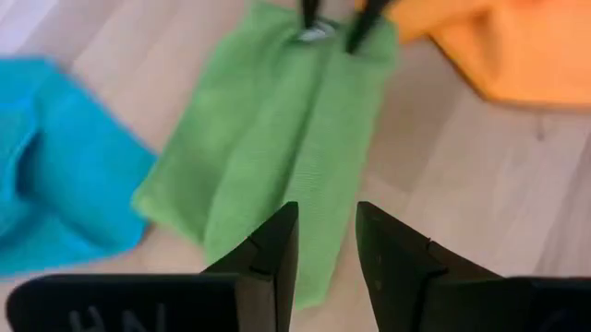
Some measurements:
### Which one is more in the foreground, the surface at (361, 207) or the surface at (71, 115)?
The surface at (361, 207)

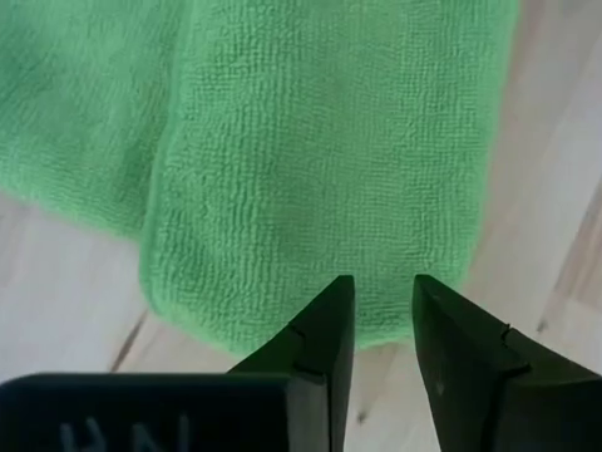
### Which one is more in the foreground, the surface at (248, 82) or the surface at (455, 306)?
The surface at (455, 306)

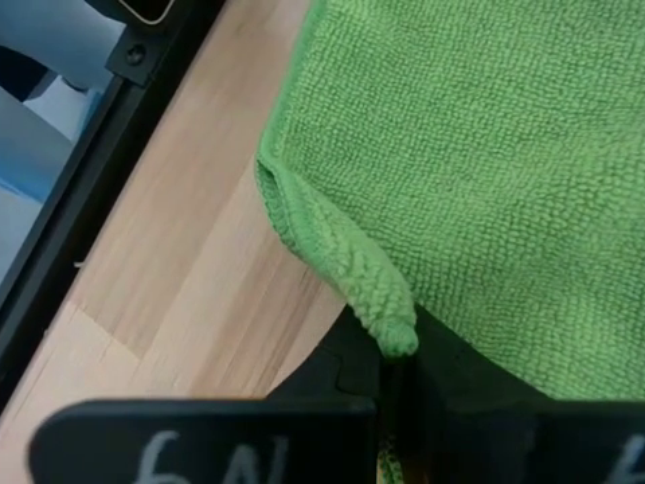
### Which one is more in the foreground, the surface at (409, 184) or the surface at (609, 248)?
The surface at (609, 248)

